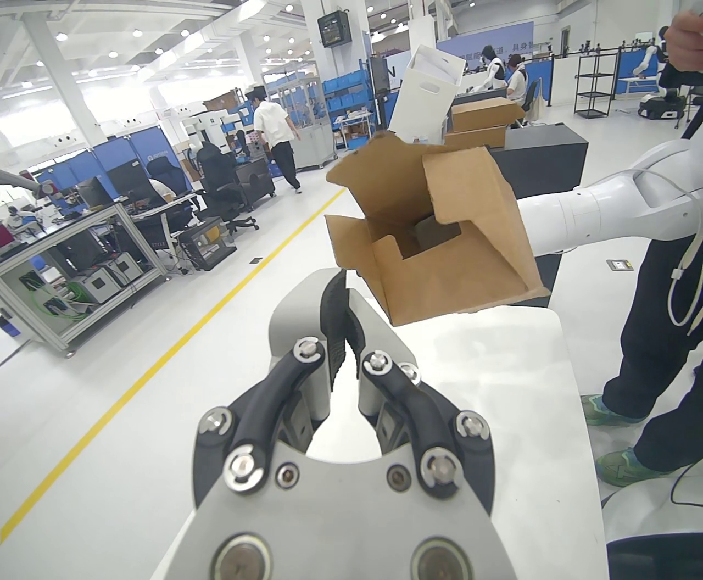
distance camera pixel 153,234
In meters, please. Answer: 2.787
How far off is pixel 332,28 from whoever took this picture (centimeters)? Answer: 489.1
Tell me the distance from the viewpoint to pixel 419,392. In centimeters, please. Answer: 7.7
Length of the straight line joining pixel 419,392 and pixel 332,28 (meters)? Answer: 7.146
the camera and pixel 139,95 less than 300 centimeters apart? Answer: no
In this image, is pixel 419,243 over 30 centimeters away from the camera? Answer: no
